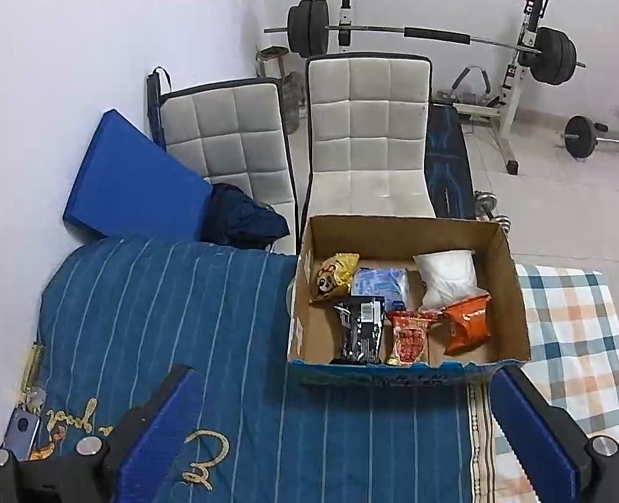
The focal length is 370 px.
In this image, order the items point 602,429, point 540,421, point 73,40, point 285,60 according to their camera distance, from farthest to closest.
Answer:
point 285,60, point 73,40, point 602,429, point 540,421

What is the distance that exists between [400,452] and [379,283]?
0.284 m

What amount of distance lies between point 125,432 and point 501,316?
612 millimetres

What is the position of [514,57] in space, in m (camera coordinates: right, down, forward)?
(1.169, -1.149, 1.699)

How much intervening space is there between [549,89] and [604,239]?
42.61 inches

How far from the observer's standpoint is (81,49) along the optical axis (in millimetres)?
655

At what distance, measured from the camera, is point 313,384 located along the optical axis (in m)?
0.565

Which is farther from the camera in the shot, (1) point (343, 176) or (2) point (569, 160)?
(2) point (569, 160)

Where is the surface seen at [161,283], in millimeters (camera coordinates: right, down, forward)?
(-290, 61, 680)

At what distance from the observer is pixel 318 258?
704 mm

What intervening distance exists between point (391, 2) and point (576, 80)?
1343 mm

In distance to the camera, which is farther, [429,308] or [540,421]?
[429,308]

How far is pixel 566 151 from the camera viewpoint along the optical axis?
2028 millimetres

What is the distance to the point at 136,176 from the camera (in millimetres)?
874

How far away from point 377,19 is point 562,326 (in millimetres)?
1896

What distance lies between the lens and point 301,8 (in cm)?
153.4

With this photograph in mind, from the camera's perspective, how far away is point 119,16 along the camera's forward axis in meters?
0.747

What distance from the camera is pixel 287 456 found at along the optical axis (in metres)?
0.500

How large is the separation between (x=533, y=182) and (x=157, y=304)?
81.42 inches

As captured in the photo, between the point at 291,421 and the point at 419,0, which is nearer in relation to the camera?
the point at 291,421

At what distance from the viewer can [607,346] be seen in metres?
0.532

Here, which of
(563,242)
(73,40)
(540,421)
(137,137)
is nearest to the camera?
(540,421)

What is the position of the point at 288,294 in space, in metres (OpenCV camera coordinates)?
(-0.038, 0.079, 0.669)
